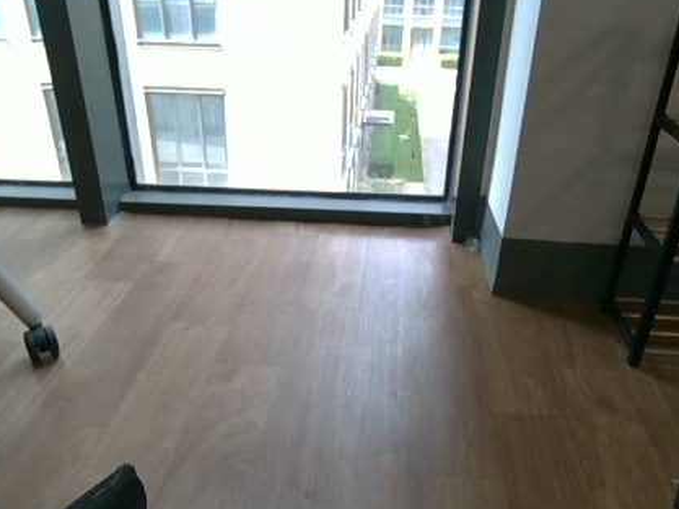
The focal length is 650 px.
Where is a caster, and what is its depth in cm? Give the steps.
Location: (41, 342)
Edges: (35, 325), (48, 362)
Size in the image = √((48 - 35)² + (362 - 325)²) = 39 px
Real size ≈ 6.0 cm
Distance from the camera = focal length × real size / size in the image = 650 × 6.0 / 39 = 100.0 cm
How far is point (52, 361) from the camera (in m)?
0.997
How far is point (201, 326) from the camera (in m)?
1.098
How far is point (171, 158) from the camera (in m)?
1.739
